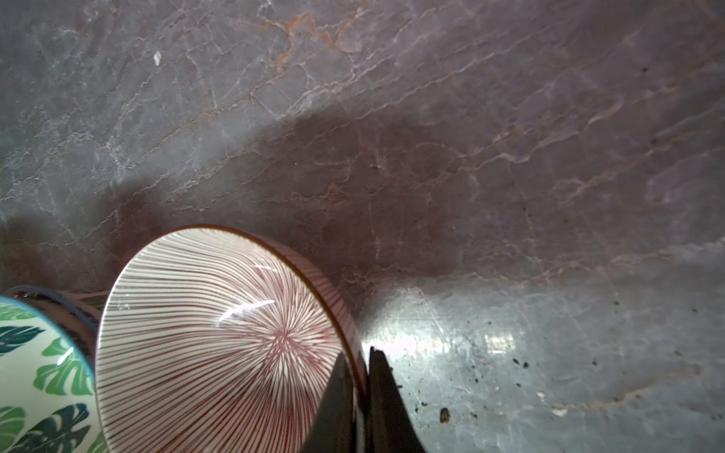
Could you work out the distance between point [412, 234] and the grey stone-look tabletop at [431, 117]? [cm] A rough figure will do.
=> 5 cm
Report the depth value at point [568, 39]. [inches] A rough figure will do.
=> 4 in
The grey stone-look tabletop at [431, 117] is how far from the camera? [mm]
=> 121 mm
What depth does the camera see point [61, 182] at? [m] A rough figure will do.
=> 0.20 m
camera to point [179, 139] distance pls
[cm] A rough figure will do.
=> 16 cm
